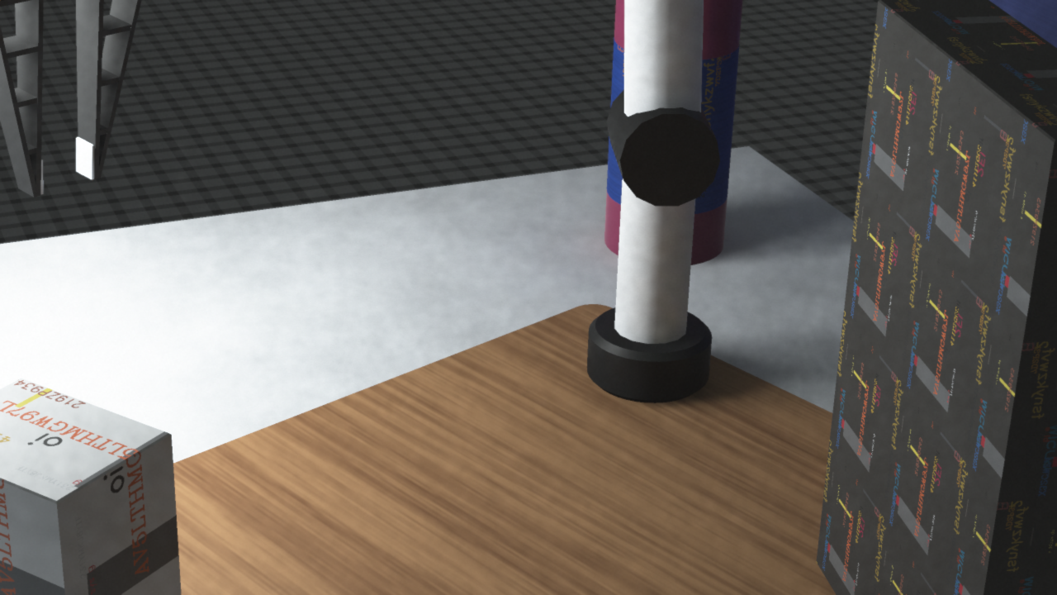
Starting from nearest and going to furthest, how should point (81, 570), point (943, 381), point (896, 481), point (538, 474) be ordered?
point (81, 570) → point (943, 381) → point (896, 481) → point (538, 474)

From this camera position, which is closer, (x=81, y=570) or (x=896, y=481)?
(x=81, y=570)

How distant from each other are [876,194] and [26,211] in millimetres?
2730

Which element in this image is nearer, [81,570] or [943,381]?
[81,570]

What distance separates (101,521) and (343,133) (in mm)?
3073

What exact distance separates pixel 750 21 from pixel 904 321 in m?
3.759

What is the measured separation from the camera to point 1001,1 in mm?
1621

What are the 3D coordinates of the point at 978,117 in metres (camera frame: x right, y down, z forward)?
(0.187, -0.075, 0.795)

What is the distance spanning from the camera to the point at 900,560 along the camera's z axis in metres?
0.911

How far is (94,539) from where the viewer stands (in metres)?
0.782

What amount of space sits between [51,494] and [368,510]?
1.059ft

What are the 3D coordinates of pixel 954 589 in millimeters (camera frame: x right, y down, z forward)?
(190, 130, 851)

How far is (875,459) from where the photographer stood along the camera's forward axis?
934mm

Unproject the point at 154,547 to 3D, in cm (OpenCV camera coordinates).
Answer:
(-16.0, 10.7, 81.8)

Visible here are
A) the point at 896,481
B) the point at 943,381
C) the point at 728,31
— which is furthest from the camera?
the point at 728,31

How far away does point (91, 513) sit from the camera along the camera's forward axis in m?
0.776

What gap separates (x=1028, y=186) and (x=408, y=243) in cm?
70.2

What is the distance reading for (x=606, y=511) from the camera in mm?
1071

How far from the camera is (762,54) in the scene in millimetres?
4350

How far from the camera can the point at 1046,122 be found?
2.457ft

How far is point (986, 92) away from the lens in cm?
78.7

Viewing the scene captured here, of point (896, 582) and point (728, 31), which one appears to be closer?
point (896, 582)

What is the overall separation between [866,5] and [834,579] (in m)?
3.875
